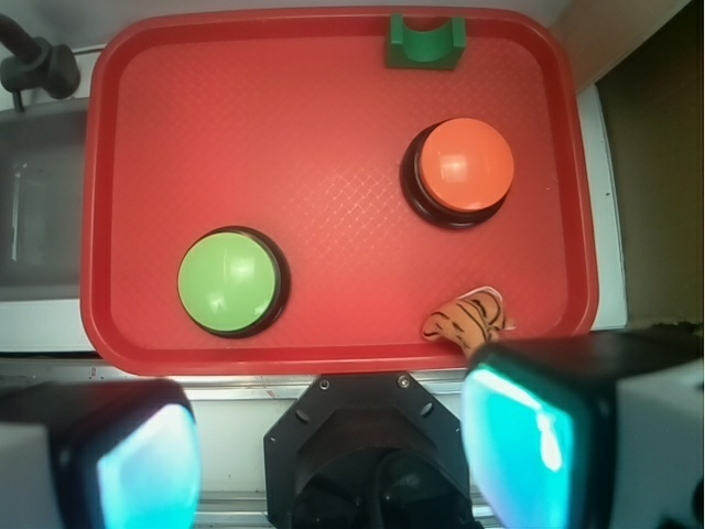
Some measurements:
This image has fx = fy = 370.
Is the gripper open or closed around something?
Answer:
Open
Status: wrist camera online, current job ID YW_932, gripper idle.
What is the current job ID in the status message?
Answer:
The current job ID is YW_932.
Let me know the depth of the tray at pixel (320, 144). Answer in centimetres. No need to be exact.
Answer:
About 30 centimetres from the camera.
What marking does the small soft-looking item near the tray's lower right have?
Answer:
Dark tiger-like stripes
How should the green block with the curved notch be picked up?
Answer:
Grip it by its outer sides and lift it clear of the tray's raised rim.
